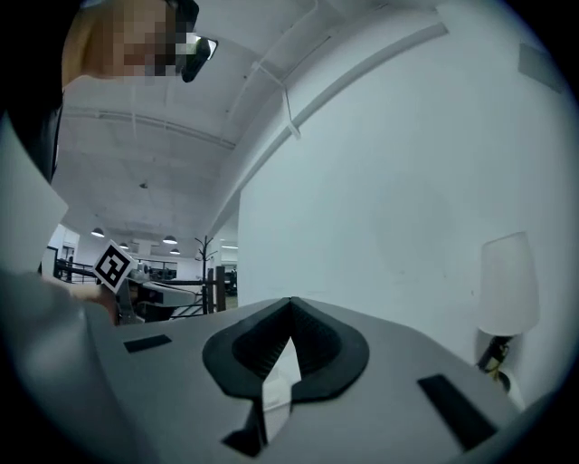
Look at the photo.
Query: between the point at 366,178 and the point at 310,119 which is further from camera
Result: the point at 310,119
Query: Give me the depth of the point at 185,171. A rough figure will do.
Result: 273 cm
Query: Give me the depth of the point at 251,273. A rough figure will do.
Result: 108 cm
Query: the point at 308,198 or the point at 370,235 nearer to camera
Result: the point at 370,235
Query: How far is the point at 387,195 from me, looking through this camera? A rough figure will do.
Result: 40 cm
